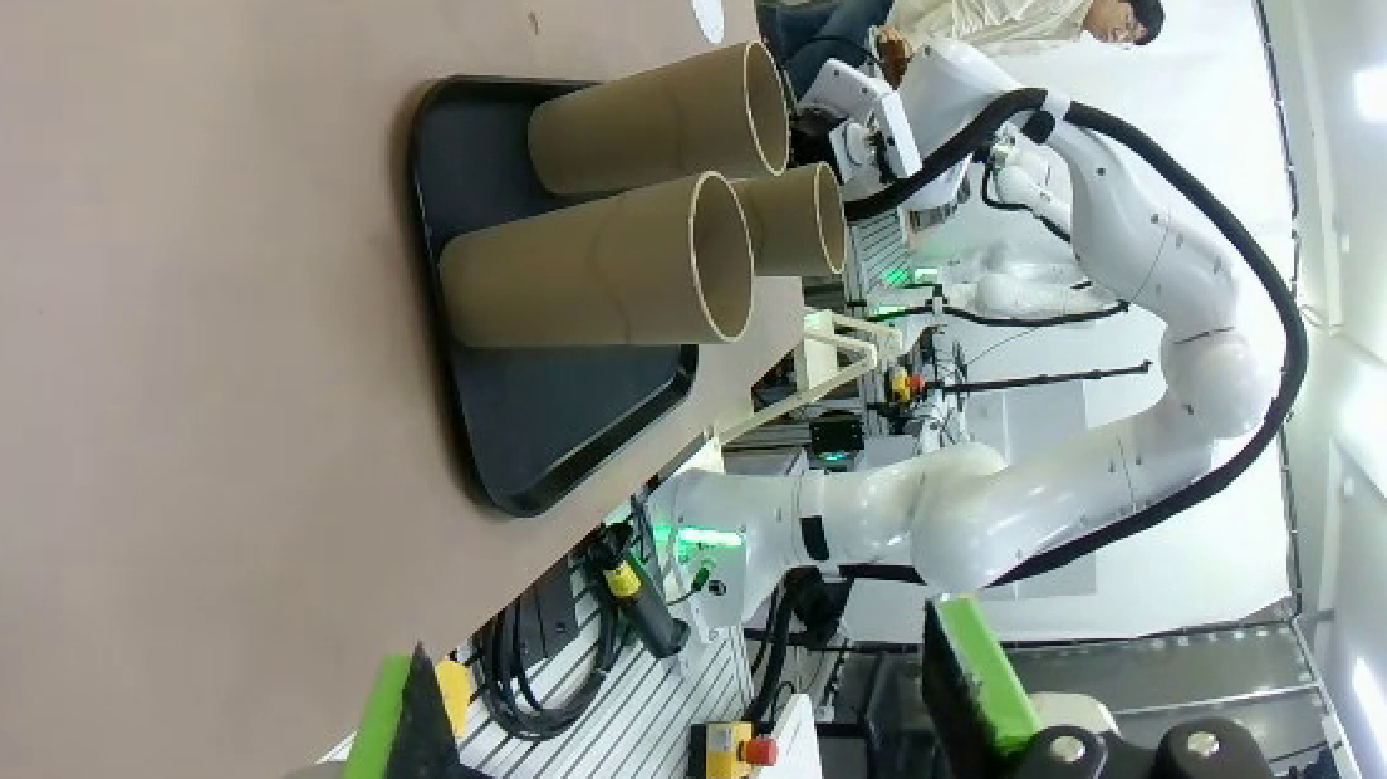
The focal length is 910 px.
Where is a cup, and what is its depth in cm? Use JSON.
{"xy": [697, 114], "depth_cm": 51.8}
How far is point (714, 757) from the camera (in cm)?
101.5
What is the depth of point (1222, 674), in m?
3.047
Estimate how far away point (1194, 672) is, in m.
3.079
